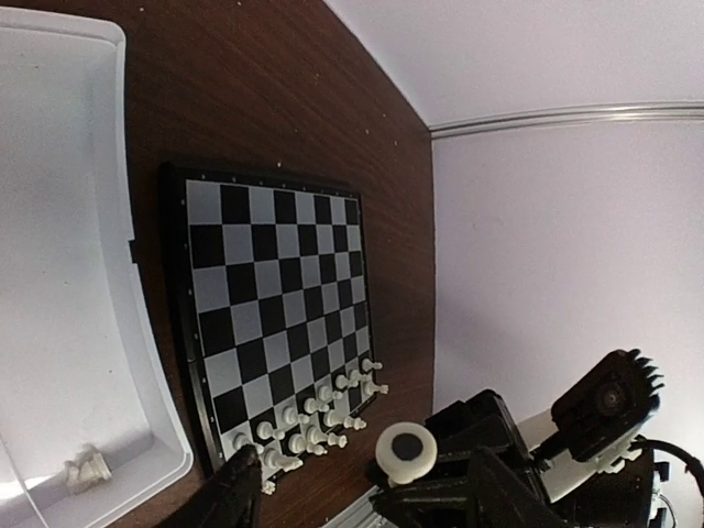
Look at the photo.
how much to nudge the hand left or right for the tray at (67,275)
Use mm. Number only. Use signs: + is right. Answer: -175
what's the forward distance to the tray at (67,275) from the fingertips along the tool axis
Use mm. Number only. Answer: 91
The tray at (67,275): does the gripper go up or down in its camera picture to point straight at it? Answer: up
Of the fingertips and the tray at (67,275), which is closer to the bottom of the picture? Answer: the fingertips
